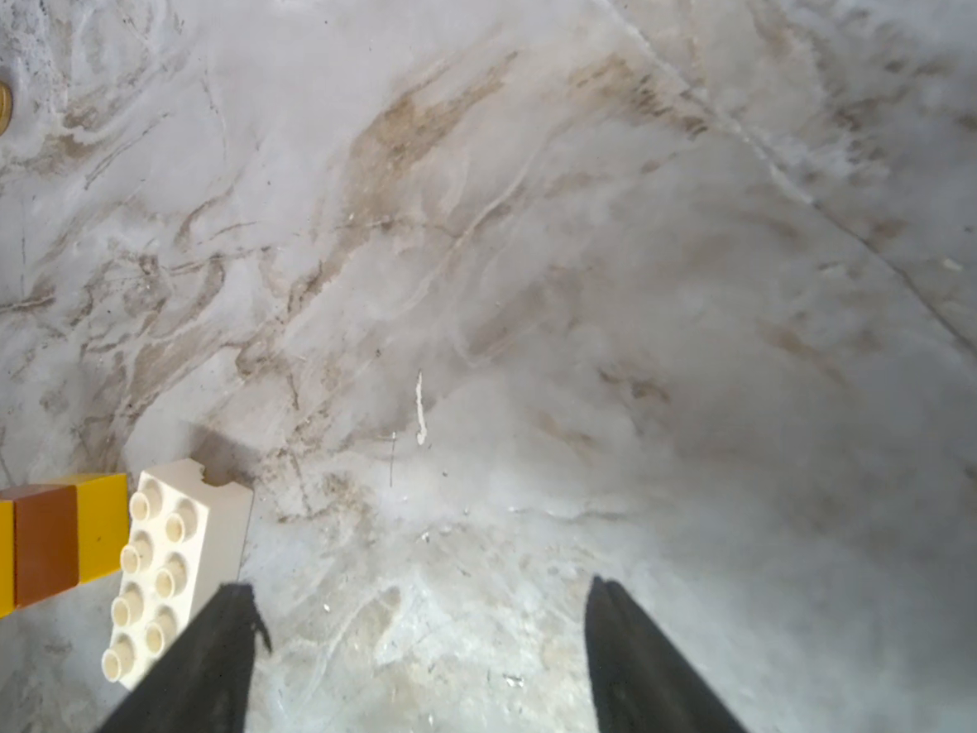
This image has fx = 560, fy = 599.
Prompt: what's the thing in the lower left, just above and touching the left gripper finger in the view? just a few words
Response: a white toy building brick

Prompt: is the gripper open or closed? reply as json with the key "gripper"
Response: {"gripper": "open"}

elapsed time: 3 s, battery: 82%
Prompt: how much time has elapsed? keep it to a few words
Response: 3 seconds

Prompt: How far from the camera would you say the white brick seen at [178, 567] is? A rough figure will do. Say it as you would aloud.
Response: Seven inches.

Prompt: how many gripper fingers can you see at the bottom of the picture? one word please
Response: two

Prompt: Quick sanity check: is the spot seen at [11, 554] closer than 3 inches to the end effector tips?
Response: No.

